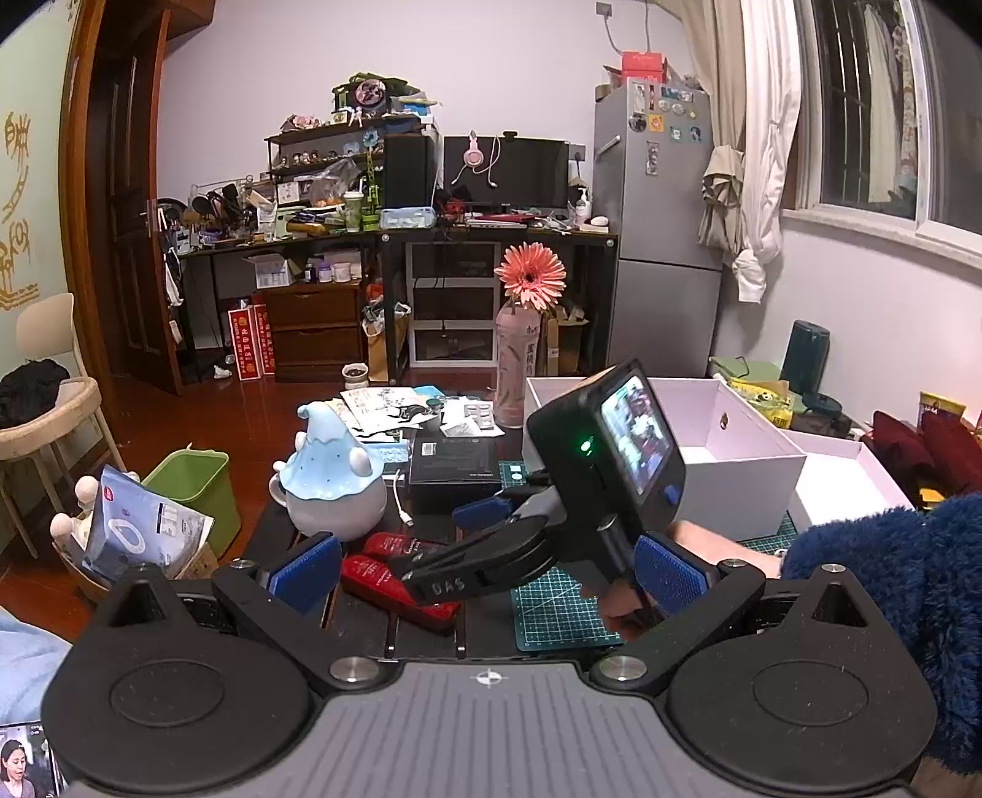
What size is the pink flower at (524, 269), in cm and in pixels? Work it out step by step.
Real span ≈ 9.1 cm
Edge pixels: (504, 256), (561, 294)
Apparent span = √((561 − 504)² + (294 − 256)²) = 69 px
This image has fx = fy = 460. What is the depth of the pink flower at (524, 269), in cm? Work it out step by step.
Distance = focal length × real span / apparent span = 460 × 9.1 / 69 = 60.7 cm
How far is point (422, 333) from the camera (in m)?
2.203
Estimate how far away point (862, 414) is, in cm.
105.6
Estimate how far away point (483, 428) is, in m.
0.669
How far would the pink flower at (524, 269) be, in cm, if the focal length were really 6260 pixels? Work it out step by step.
Distance = focal length × real span / apparent span = 6260 × 9.1 / 69 = 825.6 cm
